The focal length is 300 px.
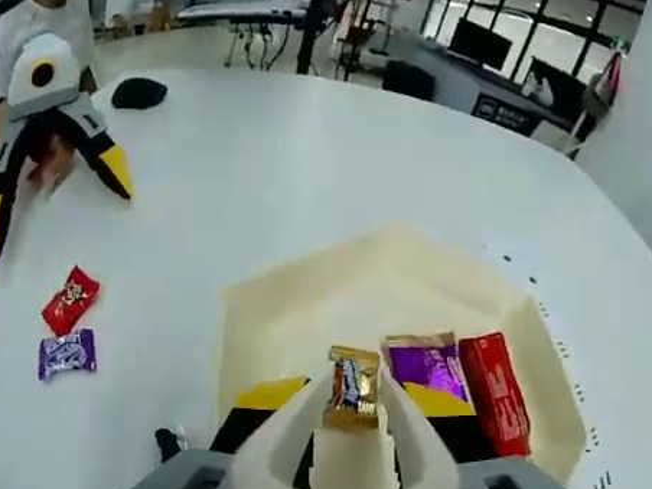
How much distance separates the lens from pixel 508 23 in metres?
3.056

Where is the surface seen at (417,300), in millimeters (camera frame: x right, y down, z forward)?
(61, 38, 194)

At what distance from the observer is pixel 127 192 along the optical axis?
0.213m

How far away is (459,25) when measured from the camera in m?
1.989

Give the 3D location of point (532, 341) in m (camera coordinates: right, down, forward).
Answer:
(0.136, 0.065, 0.161)

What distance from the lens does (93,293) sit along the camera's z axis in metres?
0.146

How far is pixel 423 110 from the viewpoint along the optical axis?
1.811 feet

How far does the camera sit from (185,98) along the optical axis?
1.265ft

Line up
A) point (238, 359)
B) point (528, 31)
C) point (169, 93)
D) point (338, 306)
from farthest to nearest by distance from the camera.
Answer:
1. point (528, 31)
2. point (169, 93)
3. point (338, 306)
4. point (238, 359)

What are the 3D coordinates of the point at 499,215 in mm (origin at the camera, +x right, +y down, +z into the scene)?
(204, -34, 316)

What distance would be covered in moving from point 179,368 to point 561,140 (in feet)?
8.582

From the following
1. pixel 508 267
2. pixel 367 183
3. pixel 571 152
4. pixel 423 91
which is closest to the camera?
pixel 508 267

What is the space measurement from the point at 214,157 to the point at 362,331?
8.69 inches

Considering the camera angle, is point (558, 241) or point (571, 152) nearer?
point (558, 241)

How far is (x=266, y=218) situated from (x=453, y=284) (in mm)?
148

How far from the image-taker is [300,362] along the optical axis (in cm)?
15.2

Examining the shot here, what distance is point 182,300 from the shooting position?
169mm

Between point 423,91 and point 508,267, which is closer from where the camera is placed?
point 508,267

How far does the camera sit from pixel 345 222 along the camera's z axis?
24.9cm

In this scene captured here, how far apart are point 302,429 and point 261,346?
0.086 m

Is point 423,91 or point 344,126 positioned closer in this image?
point 344,126

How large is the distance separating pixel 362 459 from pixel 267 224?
0.571 feet

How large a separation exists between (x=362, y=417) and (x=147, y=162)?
288 millimetres
